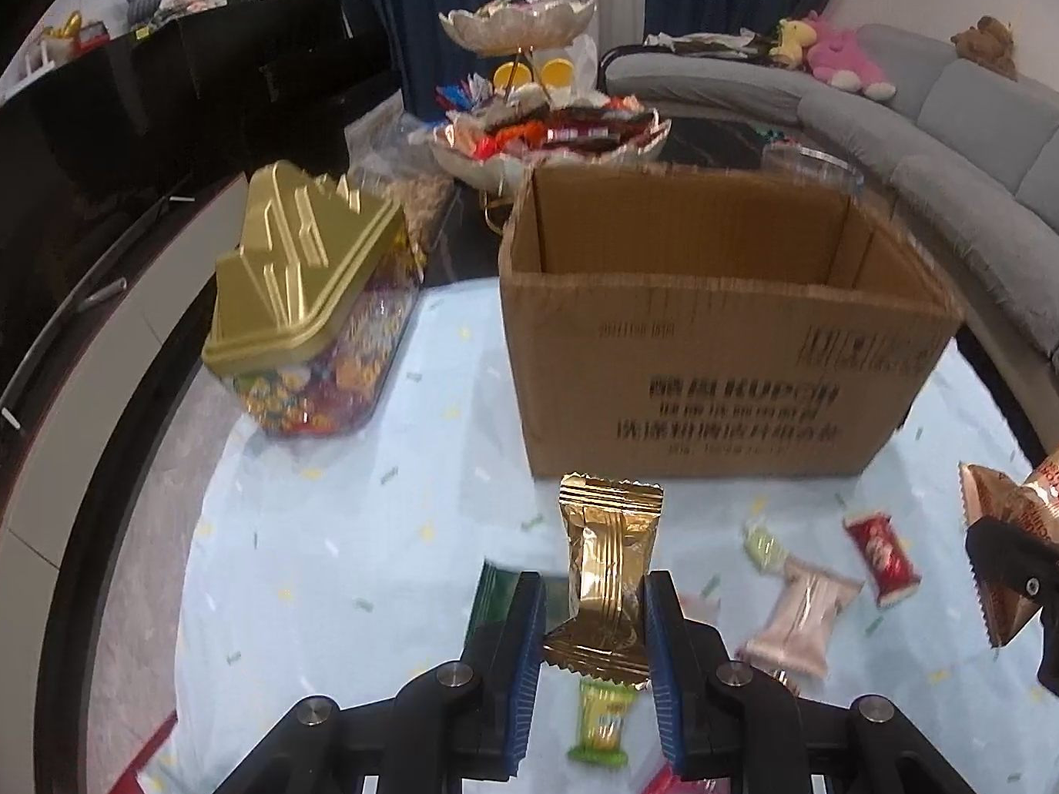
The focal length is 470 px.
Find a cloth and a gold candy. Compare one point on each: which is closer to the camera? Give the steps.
Cloth: pixel (335, 562), depth ≈ 27.3 cm
Gold candy: pixel (608, 517), depth ≈ 13.0 cm
Depths: 13.0 < 27.3
Answer: gold candy
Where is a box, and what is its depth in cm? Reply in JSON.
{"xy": [698, 323], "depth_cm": 19.4}
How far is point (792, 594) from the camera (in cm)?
24.0
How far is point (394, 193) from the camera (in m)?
0.539
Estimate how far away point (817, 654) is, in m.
0.219
